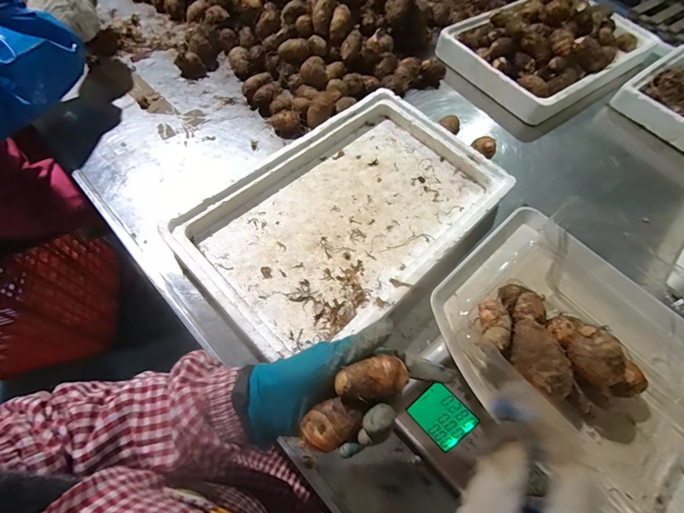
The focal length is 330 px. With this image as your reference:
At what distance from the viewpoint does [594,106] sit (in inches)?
29.57

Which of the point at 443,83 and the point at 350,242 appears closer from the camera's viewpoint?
the point at 350,242

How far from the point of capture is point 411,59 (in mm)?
689

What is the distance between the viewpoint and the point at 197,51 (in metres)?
0.674

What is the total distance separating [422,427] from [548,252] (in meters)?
0.244

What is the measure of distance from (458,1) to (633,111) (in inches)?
21.17

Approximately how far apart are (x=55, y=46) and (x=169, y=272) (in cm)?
41.5

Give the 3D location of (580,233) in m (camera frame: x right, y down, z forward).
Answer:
(0.397, -0.038, 0.557)

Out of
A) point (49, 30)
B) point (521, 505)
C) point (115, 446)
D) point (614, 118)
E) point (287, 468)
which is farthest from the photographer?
point (614, 118)

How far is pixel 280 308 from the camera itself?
1.430 ft

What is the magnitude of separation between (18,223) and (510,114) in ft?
3.309

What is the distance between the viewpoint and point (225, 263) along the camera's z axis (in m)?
0.459

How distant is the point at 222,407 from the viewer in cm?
27.8

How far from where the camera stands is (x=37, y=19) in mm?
529

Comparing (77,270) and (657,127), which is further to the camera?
(77,270)

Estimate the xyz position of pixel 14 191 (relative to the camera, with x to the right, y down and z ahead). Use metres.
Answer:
(-0.573, -0.114, 0.586)

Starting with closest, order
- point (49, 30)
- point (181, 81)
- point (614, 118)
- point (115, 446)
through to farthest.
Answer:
point (115, 446) → point (49, 30) → point (181, 81) → point (614, 118)

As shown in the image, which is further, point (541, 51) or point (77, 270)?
point (77, 270)

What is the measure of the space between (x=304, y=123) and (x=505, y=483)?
1.924ft

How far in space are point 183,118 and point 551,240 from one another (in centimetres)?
62.9

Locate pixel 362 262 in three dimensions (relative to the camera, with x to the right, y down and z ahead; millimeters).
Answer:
(30, 8, 479)

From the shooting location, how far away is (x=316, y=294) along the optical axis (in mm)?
447

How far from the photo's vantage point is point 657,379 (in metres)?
0.334
